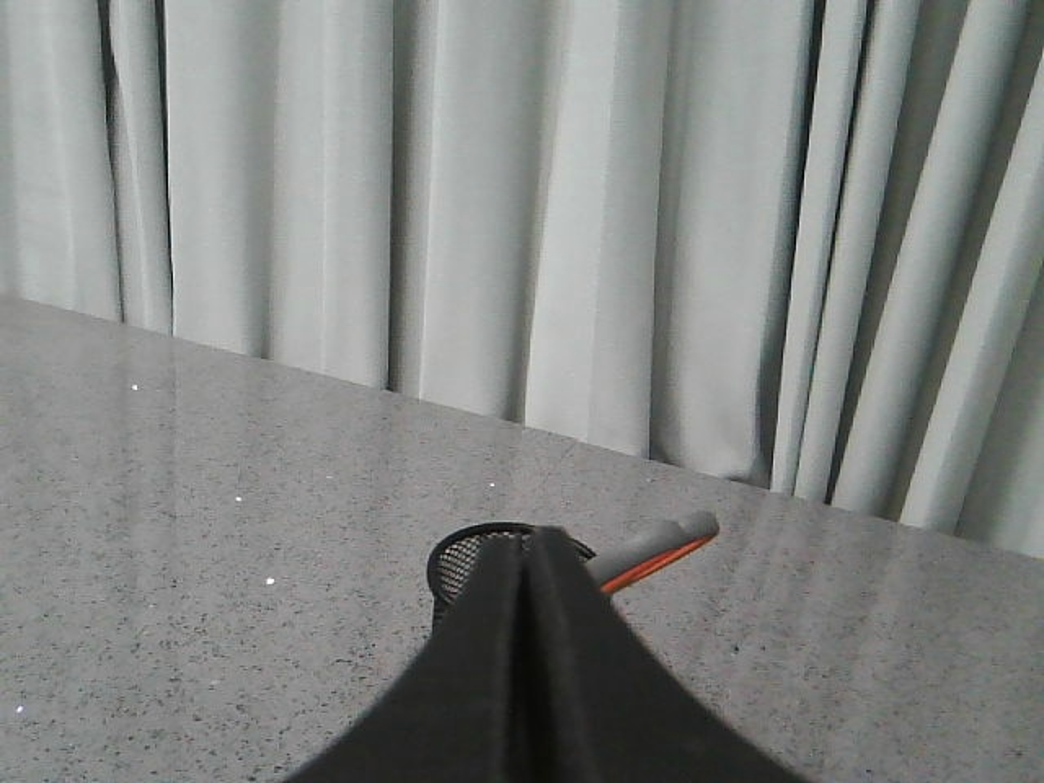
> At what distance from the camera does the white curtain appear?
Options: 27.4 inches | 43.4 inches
27.4 inches
